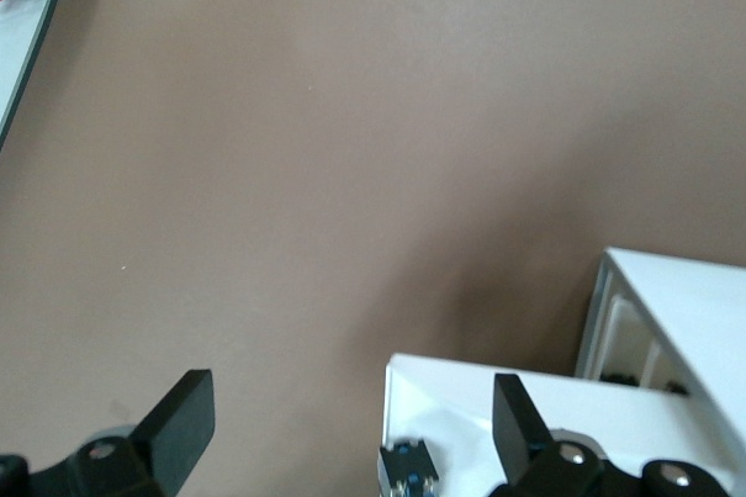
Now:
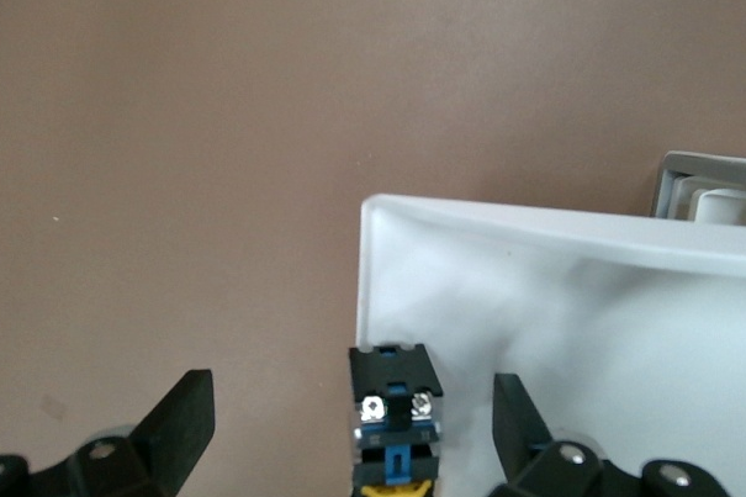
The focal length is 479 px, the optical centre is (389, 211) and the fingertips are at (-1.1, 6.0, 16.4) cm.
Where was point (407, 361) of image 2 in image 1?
[415, 455]
